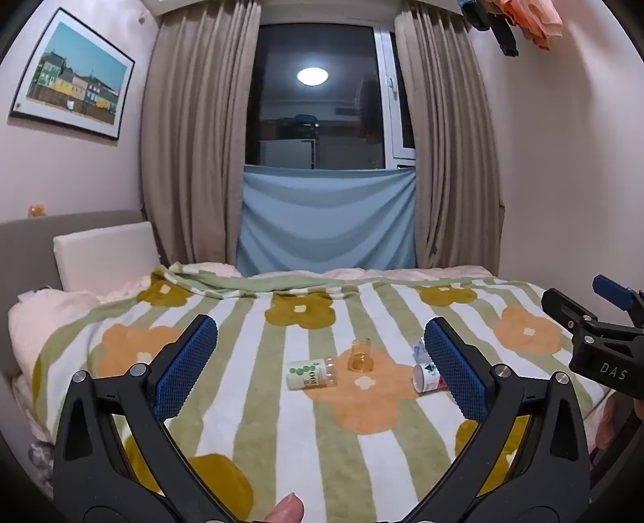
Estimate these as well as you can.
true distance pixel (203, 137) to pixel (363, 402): 125 cm
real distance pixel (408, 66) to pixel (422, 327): 140 cm
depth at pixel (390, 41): 122 cm
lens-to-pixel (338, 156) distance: 143 cm
